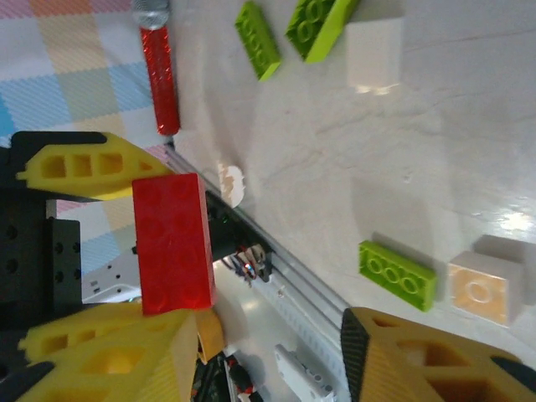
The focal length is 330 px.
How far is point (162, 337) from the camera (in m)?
0.073
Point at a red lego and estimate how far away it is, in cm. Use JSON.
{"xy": [170, 203], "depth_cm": 15.2}
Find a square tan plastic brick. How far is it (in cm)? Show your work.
Position in the image: (484, 284)
Endpoints: (478, 315), (492, 257)
Size in pixels = √((492 - 478)² + (315 - 257)²) = 60 px
Actual size ≈ 3.6 cm
Depth = focal length × actual size / size in pixels = 330 × 3.6 / 60 = 19.8 cm
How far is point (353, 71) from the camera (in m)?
0.217
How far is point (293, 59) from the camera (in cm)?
28.4
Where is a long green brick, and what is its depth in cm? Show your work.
Position in the image: (408, 280)
Endpoints: (359, 258), (434, 293)
Size in pixels = √((434 - 359)² + (293 - 258)²) = 83 px
Actual size ≈ 6.5 cm
Depth = focal length × actual size / size in pixels = 330 × 6.5 / 83 = 25.8 cm
